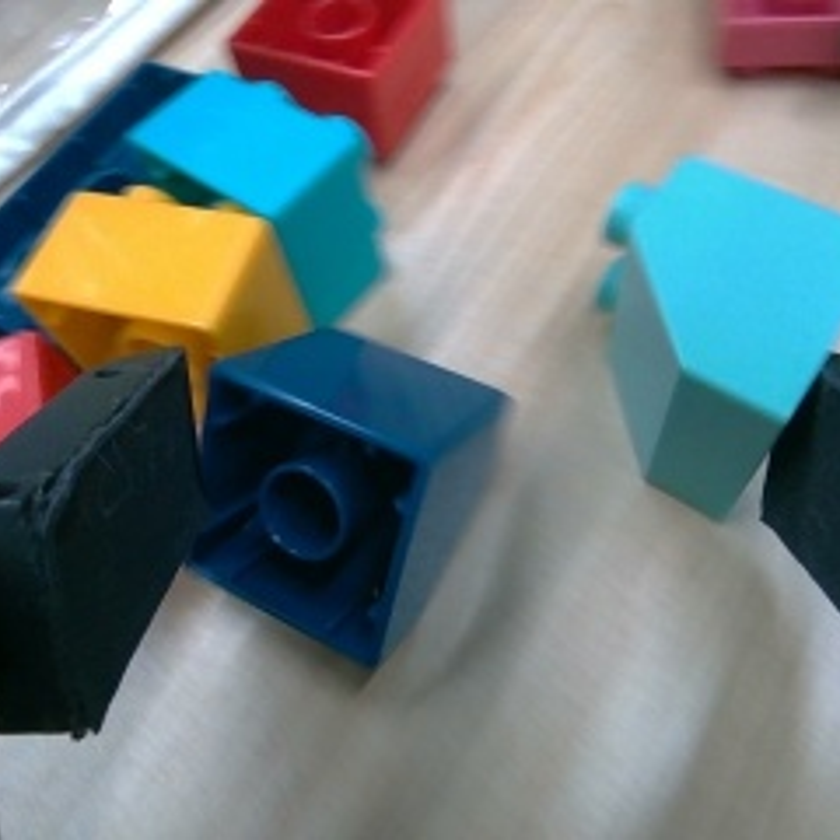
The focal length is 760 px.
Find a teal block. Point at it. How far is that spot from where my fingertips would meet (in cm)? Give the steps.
Where the fingertips would meet: at (474, 387), depth: about 10.8 cm
Teal block: at (743, 274), depth: about 9.2 cm
Forward = object depth - fingertip depth = 9.2 - 10.8 = -1.6 cm
Right of the fingertips: about 3.2 cm
Down from the fingertips: about -1.3 cm
Distance = sqrt(forward^2 + right^2 + down^2) = sqrt((-1.6)^2 + 3.2^2 + (-1.3)^2) = 3.8 cm
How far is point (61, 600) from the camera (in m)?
0.064
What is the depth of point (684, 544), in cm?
11.0
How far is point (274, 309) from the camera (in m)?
0.113
